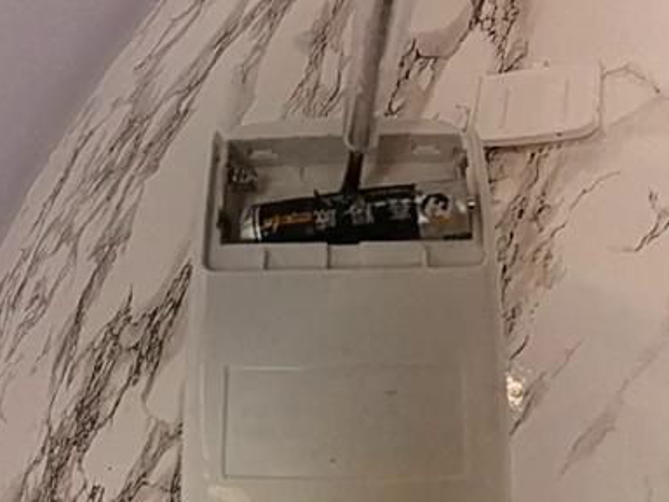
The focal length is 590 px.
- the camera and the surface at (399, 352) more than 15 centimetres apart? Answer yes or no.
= no
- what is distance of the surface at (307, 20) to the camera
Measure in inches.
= 12.5
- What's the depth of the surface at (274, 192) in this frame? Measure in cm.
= 11.2
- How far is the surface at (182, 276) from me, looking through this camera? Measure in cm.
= 27.9
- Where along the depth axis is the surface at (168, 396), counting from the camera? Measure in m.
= 0.247
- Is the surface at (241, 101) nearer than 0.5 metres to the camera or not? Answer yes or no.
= yes
